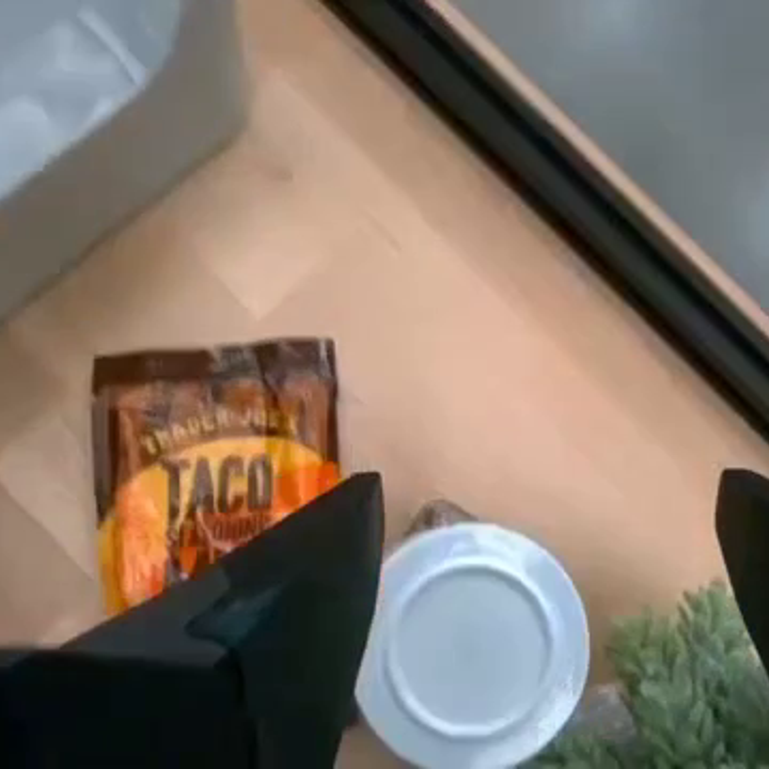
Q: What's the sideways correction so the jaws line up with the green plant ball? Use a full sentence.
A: In the left-right direction, the green plant ball is displaced from the claw by 3 cm right.
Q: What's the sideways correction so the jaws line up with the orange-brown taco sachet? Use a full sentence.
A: In the left-right direction, the orange-brown taco sachet is displaced from the claw by 10 cm left.
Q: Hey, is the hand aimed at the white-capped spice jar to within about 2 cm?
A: no
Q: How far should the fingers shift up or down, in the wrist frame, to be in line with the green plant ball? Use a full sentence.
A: From the hand camera's perspective, the green plant ball is offset from the gripper centerline by 6 cm down.
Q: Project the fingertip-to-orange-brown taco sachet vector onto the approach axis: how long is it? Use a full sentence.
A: Measured along the approach axis, the fingertips are short of the orange-brown taco sachet by 10 cm.
